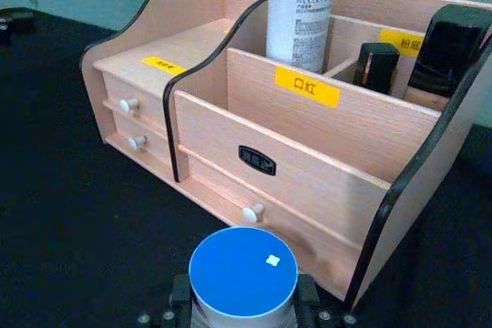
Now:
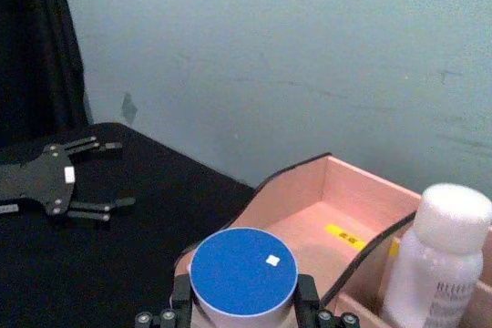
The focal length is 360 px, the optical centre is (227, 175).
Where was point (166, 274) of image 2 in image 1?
[85, 108]
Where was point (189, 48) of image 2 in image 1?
out of view
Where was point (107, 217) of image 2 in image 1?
[4, 27]
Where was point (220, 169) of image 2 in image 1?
hidden
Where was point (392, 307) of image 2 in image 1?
[271, 46]
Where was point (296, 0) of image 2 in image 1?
out of view
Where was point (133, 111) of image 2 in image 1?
out of view
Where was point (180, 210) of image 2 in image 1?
hidden
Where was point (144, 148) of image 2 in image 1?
[54, 24]
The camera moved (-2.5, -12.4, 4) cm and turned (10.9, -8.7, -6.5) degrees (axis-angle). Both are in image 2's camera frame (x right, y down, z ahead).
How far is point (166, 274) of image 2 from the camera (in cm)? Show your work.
Same point in image 1: (85, 108)
Lens distortion: small
Without the rotation = (85, 108) rotated by (-10.9, 8.7, 6.5) degrees = (151, 167)
Parallax in y = 167 - 274 = -107 px
Pixels from centre = 167 - 175 = -8 px
Depth = (focal length * move down - pixels from centre * move ahead) / parallax = (360 * (-12.4) - (-8) * 4) / (-107) = (-4464 - (-32)) / (-107) = -4432 / (-107) = 41.4 cm
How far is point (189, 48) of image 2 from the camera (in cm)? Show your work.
Same point in image 1: out of view, so can't triangulate
Estimated depth ~ 58.0 cm
